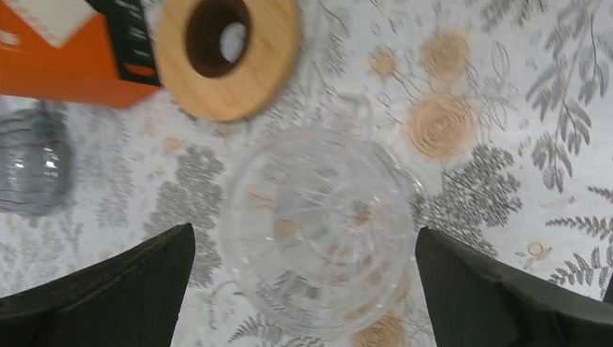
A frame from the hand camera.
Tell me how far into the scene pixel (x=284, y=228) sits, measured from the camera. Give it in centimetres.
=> 30.0cm
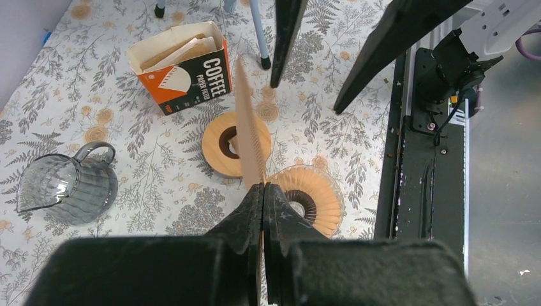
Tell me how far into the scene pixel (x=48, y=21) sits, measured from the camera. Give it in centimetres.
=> 55.1cm
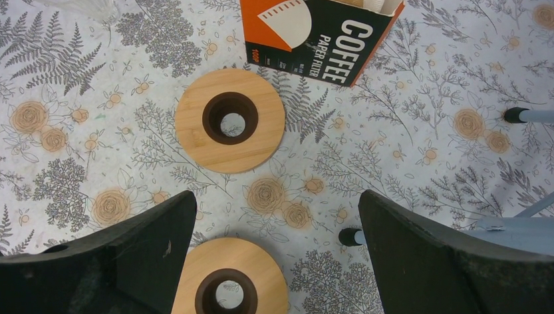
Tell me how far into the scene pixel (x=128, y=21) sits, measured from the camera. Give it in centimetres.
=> 36.5cm
